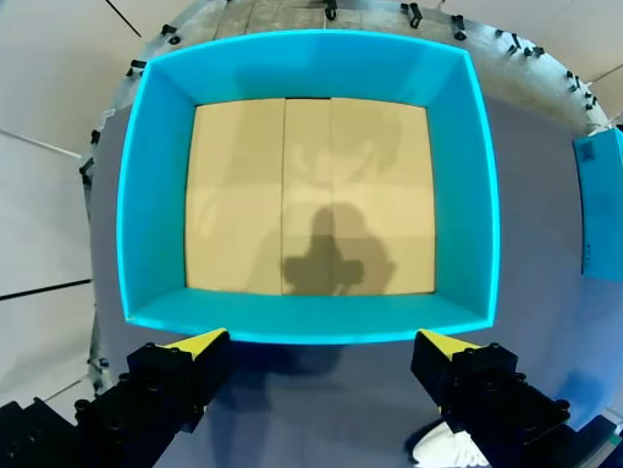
### Is the distance from the camera to the spot at (500, 102) greater than the distance to the spot at (484, 56)? (Y/N)
N.

### Is the distance from the camera to the spot at (420, 439) greater than the distance to the spot at (468, 259)? (Y/N)
Y.

### Is the distance from the camera to the spot at (542, 197) greater than the distance to the spot at (400, 321)? (Y/N)
Y.

### Depth to the spot at (306, 383), please. Give it in mm.
342 millimeters.

### Roughly how far is the spot at (468, 259) from the spot at (484, 56) in the actual scene in mm?
1675 millimeters.

